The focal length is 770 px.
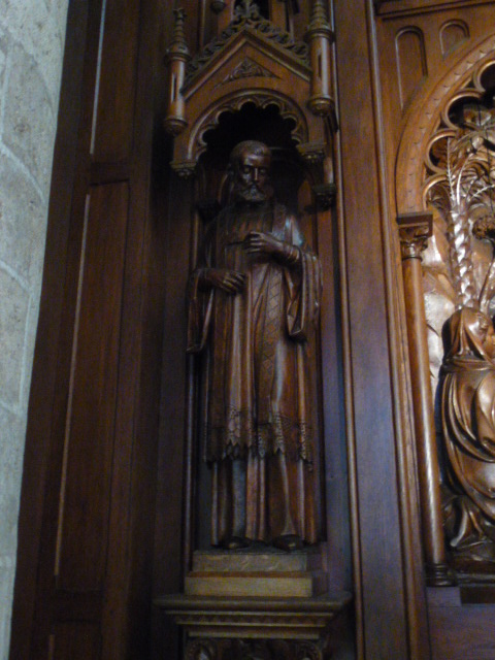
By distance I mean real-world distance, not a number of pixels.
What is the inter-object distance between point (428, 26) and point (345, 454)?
6.71 feet

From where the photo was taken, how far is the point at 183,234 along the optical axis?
3.24 m

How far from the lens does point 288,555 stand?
2502mm

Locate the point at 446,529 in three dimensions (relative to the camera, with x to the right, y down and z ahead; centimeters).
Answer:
(74, 75, 286)

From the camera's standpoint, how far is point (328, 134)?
3109 mm

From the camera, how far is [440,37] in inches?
137

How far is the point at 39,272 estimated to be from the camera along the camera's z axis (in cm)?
272

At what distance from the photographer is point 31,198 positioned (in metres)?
2.64

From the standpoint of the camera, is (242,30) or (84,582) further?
(242,30)

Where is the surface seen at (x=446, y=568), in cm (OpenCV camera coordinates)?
(69, 83, 266)

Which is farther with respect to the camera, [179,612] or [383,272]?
[383,272]

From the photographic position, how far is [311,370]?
288 cm

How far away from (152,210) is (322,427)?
3.55ft

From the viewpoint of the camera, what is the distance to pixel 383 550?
255 cm

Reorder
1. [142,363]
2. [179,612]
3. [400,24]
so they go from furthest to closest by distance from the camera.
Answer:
1. [400,24]
2. [142,363]
3. [179,612]

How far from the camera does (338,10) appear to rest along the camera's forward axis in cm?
329

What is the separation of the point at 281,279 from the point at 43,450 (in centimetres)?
105

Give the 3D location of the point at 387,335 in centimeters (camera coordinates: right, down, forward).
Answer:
(51, 2, 279)

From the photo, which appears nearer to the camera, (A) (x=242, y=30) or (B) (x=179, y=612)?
(B) (x=179, y=612)

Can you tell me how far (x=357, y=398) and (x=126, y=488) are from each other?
868 mm

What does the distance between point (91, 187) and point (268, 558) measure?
162 centimetres

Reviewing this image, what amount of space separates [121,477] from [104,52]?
6.16 ft

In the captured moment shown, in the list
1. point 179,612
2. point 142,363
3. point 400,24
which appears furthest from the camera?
point 400,24
